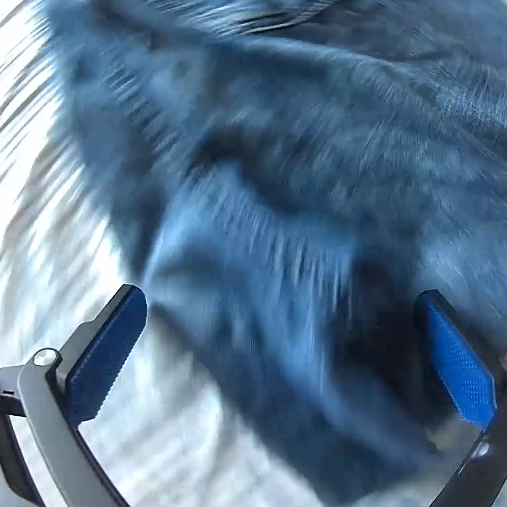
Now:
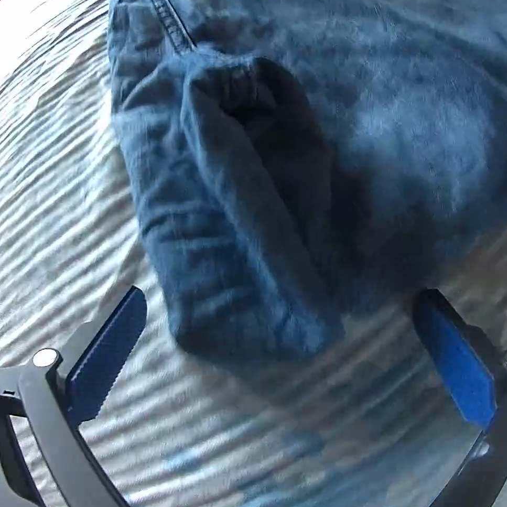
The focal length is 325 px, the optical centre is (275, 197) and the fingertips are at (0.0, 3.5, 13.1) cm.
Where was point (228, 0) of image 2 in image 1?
[236, 91]
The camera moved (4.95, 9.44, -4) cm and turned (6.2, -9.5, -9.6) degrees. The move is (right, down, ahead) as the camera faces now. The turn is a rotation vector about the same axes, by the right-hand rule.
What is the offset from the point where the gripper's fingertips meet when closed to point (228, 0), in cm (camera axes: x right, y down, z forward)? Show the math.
In image 1: (236, 91)
Lens distortion: too large to triangulate
Depth by eye ≈ 17.5 cm
Right of the camera ≈ -3.0 cm
Down from the camera ≈ -12.3 cm
From the fingertips = (right, down, depth) − fingertips = (-3.0, -12.3, 17.5) − (0.0, 3.5, 13.1) = (-3.0, -15.8, 4.4) cm
Would closing now pinch that exact spot? no
